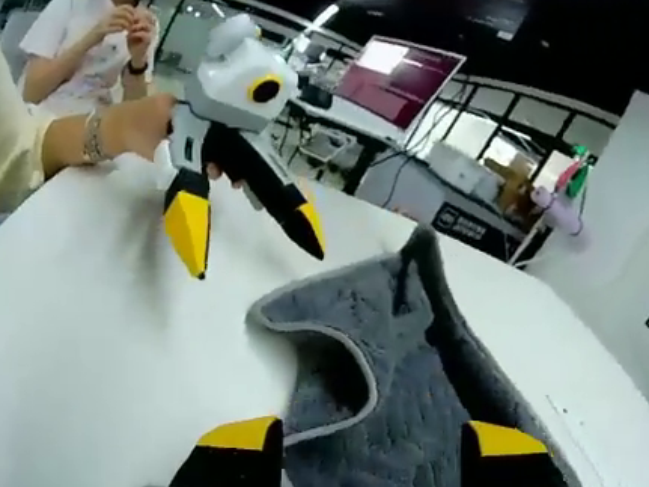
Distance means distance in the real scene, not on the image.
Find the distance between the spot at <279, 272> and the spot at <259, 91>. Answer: around 6.1 inches
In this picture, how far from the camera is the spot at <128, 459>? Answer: around 3.8 inches
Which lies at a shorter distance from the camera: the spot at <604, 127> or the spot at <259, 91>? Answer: the spot at <259, 91>
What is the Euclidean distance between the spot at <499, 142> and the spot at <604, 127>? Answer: around 64.0 inches
